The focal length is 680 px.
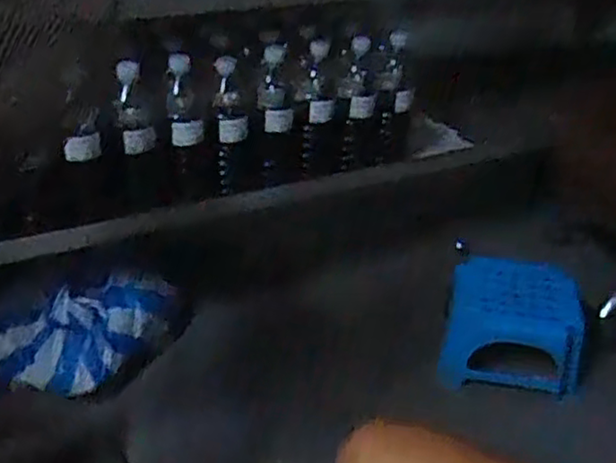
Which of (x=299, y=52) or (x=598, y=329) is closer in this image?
(x=299, y=52)

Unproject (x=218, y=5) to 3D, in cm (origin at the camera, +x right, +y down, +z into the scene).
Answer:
(-13.8, -34.9, 105.3)

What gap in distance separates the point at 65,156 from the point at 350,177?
0.50 metres

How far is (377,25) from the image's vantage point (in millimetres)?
1169

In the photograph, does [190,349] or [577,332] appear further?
[190,349]

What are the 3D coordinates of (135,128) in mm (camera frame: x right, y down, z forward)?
(-257, -154, 1031)

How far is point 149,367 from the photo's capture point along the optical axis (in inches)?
50.19

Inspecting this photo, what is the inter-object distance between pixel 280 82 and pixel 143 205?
30.5cm

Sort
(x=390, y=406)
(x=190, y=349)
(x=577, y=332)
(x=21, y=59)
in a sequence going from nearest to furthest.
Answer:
(x=21, y=59), (x=577, y=332), (x=190, y=349), (x=390, y=406)

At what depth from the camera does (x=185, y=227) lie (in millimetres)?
1218

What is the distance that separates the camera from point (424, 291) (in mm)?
1494

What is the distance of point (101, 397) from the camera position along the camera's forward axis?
1225 millimetres

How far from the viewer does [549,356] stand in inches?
47.52

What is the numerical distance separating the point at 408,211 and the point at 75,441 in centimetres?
76.7

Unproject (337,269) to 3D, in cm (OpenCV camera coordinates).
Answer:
(6.7, 8.6, 153.3)

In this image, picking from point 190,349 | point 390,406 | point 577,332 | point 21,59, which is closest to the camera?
point 21,59

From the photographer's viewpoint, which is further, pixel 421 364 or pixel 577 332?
pixel 421 364

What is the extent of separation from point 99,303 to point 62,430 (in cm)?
21.6

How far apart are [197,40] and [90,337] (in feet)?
1.73

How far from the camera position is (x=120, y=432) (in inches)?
48.70

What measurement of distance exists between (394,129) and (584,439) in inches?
32.39

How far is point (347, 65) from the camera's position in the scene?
1.16m

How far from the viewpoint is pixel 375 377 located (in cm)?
146.1
